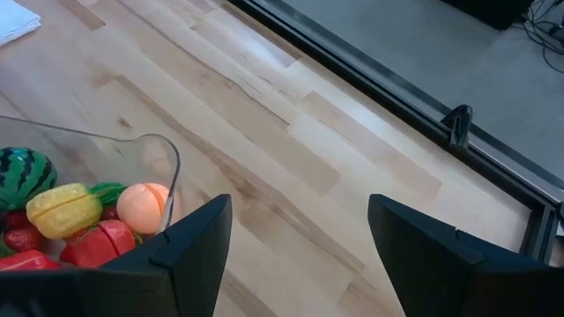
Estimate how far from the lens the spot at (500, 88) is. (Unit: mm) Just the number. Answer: 1850
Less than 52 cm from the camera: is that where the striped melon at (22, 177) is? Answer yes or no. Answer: yes
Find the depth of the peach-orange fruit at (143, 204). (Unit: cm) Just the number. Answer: 27.0
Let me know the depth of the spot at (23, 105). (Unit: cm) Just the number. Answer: 35.1
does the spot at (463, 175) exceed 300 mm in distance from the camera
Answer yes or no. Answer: yes
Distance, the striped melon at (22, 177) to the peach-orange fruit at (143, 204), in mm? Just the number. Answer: 108
